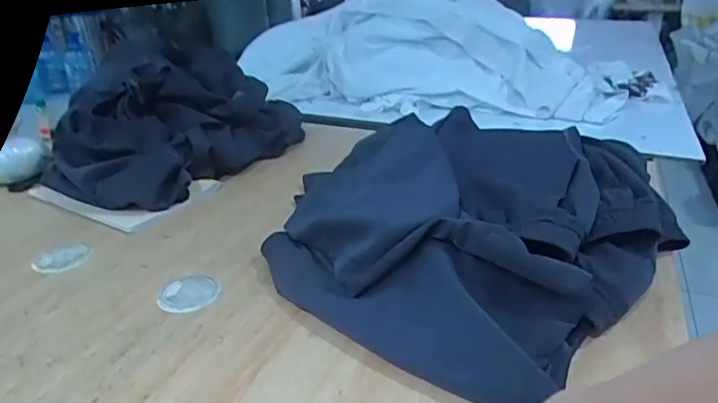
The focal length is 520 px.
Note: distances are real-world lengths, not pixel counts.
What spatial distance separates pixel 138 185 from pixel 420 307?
1.520ft

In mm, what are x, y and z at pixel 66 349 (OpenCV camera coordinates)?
(-282, 143, 504)

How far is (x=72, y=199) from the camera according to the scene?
0.784 metres

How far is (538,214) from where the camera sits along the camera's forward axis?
51.7 cm

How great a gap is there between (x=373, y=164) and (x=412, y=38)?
62.8 centimetres

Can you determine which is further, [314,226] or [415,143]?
[415,143]

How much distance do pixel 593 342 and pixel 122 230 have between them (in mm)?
591

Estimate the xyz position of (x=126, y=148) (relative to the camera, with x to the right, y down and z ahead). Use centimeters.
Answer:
(-34.8, -7.9, 78.1)

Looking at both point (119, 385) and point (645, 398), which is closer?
point (645, 398)

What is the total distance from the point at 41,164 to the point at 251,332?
0.544 metres

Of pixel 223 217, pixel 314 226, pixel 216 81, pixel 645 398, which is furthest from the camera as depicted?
pixel 216 81

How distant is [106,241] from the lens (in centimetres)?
67.9

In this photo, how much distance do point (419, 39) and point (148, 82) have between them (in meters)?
0.623

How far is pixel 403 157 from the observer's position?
0.646m

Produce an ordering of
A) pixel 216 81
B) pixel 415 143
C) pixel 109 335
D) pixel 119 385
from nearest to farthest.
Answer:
pixel 119 385
pixel 109 335
pixel 415 143
pixel 216 81

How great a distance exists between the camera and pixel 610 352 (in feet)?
1.589

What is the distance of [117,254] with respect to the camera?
2.159 feet

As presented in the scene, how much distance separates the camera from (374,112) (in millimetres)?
1153

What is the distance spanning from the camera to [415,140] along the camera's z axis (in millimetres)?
668

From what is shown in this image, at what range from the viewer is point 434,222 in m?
0.495

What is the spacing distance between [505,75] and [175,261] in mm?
855

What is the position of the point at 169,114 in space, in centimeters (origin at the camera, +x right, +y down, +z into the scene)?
(-30.8, -14.2, 84.7)
